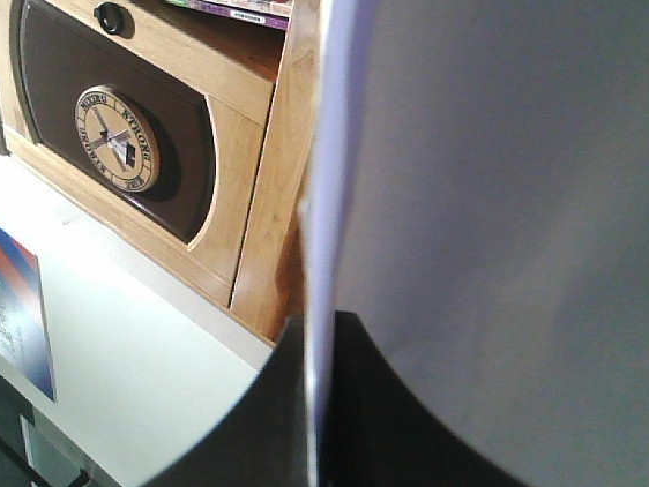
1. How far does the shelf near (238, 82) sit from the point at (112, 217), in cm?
39.9 cm.
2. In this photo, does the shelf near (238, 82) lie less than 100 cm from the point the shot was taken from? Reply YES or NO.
YES.
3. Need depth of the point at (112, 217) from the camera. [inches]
36.5 in.
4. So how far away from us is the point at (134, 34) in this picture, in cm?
69.5 cm.
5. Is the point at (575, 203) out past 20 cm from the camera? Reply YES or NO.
YES.
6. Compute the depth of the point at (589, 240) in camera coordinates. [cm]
24.8 cm.
